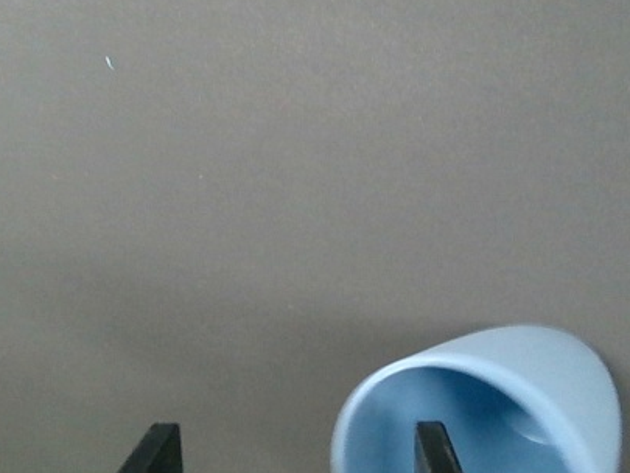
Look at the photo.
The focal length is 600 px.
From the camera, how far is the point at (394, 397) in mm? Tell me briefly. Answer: About 210 mm.
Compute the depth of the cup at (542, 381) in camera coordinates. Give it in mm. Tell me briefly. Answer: Maybe 190 mm.
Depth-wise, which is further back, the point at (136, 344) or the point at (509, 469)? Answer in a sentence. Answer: The point at (136, 344) is deeper.
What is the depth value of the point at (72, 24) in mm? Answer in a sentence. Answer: It's 362 mm away.
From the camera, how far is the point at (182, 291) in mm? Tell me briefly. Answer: 331 mm or so.
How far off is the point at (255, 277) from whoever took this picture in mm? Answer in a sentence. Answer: I'd say 312 mm.
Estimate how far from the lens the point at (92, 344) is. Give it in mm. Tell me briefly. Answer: Somewhere near 357 mm.
